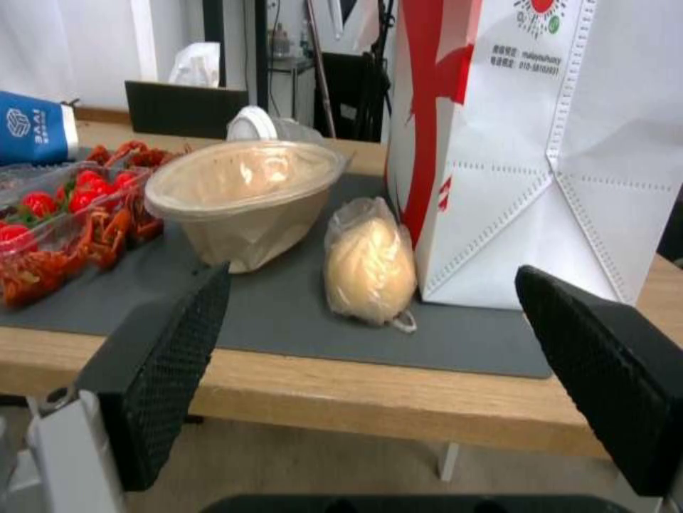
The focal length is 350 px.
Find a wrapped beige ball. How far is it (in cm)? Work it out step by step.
Location: (370, 266)
Edge pixels: (324, 263), (414, 265)
Size in pixels = sqrt((414 - 324)^2 + (265 - 263)^2) = 90 px
Actual size ≈ 7.4 cm
Depth = focal length * actual size / size in pixels = 350 * 7.4 / 90 = 28.8 cm
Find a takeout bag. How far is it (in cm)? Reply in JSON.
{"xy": [541, 142], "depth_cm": 25.6}
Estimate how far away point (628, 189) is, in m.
0.26
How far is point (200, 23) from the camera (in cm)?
97.2
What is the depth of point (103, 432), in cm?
7.0
